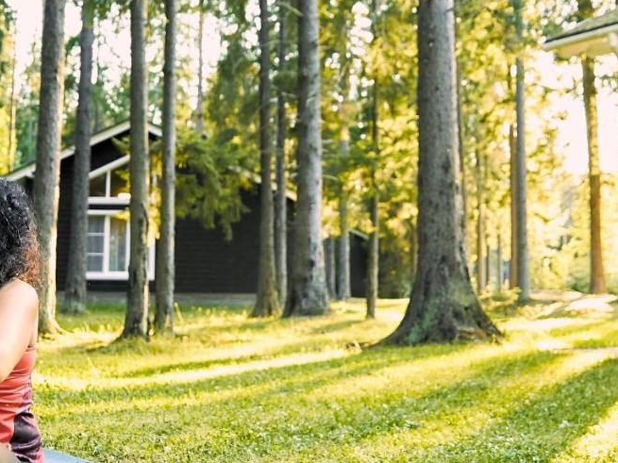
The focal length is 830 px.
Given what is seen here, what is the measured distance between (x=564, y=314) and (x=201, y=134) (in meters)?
9.25

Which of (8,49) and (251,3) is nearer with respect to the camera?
(251,3)

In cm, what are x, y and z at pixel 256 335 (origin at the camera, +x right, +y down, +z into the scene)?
(-89, 172, 1380)

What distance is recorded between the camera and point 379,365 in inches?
376

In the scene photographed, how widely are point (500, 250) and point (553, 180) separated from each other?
5.57 metres

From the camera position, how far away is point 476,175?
2964 cm

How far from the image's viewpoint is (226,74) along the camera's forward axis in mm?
21917

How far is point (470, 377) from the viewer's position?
28.0ft

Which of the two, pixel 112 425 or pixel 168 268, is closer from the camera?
pixel 112 425

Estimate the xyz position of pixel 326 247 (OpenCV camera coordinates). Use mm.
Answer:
(692, 646, 33978)

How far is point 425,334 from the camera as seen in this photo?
11.6 m

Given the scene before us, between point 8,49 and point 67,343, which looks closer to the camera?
point 67,343

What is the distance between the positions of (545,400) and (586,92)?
17.6 meters

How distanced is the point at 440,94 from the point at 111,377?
627 centimetres

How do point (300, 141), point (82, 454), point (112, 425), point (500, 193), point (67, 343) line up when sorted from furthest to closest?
point (500, 193)
point (300, 141)
point (67, 343)
point (112, 425)
point (82, 454)

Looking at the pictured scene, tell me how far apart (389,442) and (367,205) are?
25459 mm

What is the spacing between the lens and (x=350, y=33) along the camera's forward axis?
63.6 ft

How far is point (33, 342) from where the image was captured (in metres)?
3.21

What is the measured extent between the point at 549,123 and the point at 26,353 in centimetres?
2784

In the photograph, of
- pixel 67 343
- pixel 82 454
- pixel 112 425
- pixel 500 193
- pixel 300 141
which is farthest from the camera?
pixel 500 193

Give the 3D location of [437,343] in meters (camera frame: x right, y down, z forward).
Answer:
(1.72, 1.51, 11.46)

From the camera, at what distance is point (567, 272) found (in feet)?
160

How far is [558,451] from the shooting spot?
17.0 ft
